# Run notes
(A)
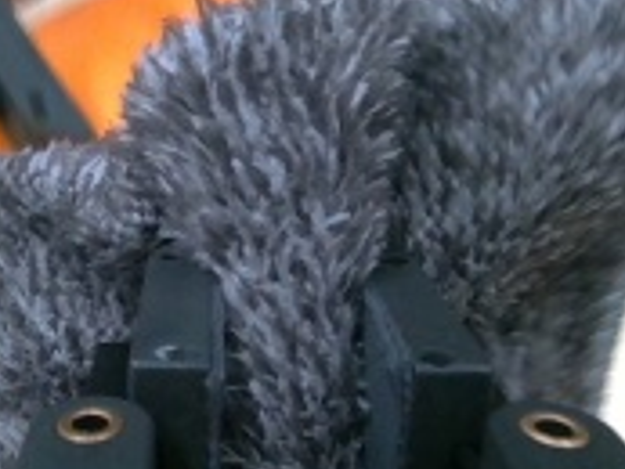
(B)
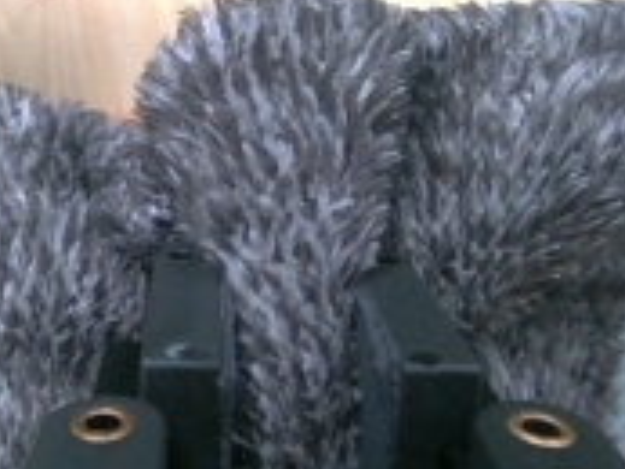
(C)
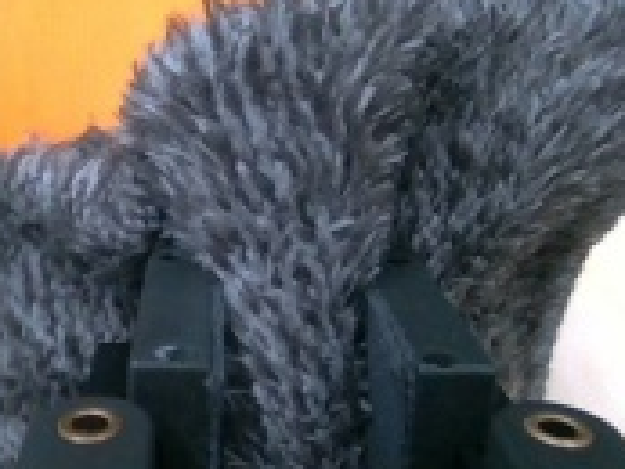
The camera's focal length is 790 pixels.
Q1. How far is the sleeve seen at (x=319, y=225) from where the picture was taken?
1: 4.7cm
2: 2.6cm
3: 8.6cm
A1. 3: 8.6cm

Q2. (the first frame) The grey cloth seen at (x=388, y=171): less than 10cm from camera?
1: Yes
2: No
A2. 1: Yes

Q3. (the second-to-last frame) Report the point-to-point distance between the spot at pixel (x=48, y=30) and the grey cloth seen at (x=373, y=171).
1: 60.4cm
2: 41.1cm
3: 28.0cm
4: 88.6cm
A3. 3: 28.0cm

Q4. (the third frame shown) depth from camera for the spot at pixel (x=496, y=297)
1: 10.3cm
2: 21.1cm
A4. 1: 10.3cm

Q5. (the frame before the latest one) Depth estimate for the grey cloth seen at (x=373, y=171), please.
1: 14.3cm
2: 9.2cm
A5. 2: 9.2cm

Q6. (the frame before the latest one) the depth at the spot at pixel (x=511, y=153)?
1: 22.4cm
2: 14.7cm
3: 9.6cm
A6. 3: 9.6cm

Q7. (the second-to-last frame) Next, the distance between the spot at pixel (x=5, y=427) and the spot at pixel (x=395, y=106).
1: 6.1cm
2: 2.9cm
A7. 1: 6.1cm

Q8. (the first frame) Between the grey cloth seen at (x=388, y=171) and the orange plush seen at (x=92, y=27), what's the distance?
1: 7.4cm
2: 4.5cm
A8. 1: 7.4cm

